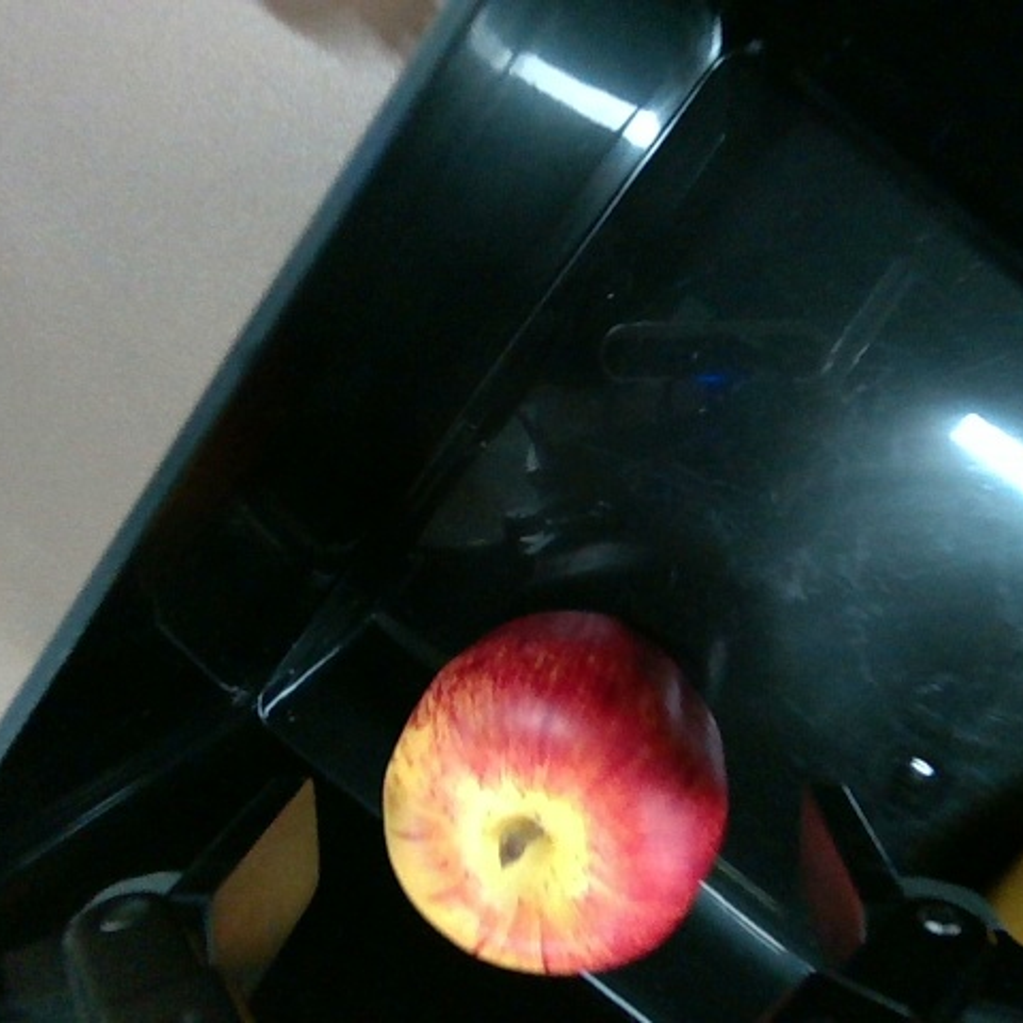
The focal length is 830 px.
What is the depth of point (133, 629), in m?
0.139
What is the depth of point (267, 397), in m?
0.123
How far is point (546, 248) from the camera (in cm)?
19.3
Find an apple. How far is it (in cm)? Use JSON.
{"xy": [555, 791], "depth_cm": 15.5}
